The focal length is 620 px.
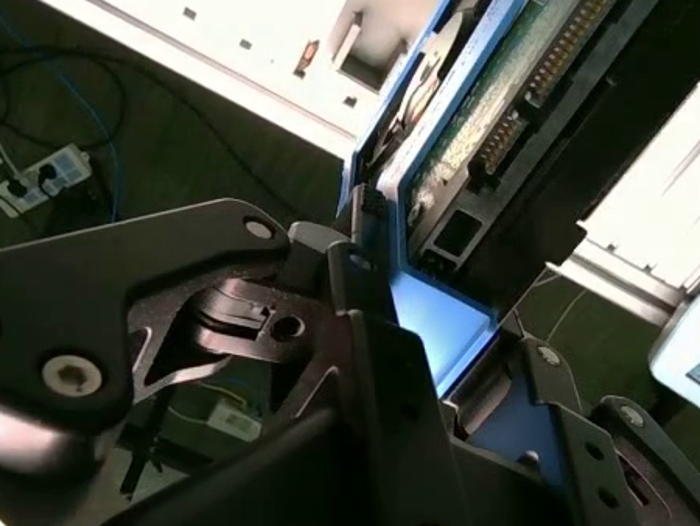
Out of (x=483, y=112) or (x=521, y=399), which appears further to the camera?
(x=483, y=112)

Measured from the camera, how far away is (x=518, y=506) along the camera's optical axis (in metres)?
0.09

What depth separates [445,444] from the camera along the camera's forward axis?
0.08m

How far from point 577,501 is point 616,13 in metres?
0.09

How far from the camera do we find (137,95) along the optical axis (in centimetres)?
128.7

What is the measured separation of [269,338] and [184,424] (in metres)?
1.70

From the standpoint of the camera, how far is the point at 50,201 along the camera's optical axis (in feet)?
4.57

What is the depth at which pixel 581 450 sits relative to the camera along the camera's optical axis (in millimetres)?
94

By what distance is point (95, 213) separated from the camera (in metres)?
1.40

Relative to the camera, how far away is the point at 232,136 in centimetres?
132.0

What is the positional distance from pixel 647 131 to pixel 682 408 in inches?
69.73

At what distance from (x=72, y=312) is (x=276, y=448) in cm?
3.0

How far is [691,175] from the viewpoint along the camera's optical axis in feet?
1.50

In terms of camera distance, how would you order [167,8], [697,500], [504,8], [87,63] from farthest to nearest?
[87,63]
[167,8]
[504,8]
[697,500]

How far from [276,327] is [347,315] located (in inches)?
0.84

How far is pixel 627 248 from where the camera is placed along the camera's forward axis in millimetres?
490

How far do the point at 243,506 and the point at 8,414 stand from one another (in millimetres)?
26

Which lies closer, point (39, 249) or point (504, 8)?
point (39, 249)

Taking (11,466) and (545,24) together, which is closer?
(11,466)

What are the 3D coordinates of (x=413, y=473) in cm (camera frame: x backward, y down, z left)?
(-7.3, 2.5, -0.8)

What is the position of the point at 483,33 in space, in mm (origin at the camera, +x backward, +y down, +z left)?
(-151, -56, -32)

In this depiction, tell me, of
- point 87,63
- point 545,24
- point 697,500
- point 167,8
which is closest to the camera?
point 697,500

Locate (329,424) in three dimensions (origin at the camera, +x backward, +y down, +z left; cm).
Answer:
(-8.3, 2.2, 0.3)
